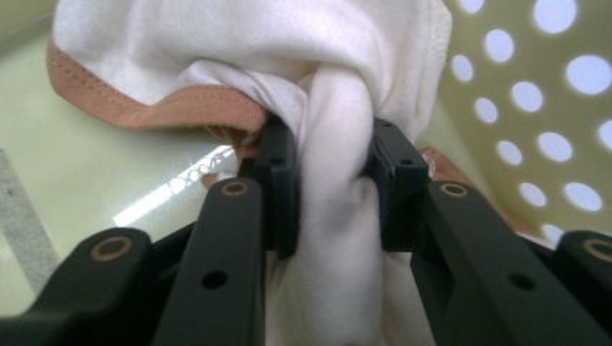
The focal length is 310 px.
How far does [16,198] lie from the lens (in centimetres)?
10.6

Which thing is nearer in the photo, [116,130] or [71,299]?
[71,299]

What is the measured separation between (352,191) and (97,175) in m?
0.089

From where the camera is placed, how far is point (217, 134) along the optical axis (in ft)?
0.335

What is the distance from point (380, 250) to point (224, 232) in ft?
0.155

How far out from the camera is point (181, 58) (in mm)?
96

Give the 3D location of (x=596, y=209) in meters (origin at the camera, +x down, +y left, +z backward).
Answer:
(0.010, -0.074, -0.079)

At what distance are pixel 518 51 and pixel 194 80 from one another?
0.295ft

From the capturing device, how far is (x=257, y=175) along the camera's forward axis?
82mm

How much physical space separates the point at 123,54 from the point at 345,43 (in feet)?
0.225

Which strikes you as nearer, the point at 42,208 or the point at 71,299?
the point at 71,299

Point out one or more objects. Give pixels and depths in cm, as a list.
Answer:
- white cloth (318, 80): 9.6 cm

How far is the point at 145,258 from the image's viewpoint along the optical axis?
6.0 centimetres

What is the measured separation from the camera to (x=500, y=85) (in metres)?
0.086

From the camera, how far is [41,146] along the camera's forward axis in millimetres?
107

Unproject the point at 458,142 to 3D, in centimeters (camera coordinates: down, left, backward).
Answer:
(-1.1, -5.5, -11.2)

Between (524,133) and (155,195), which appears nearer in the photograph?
(524,133)

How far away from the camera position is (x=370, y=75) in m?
0.095
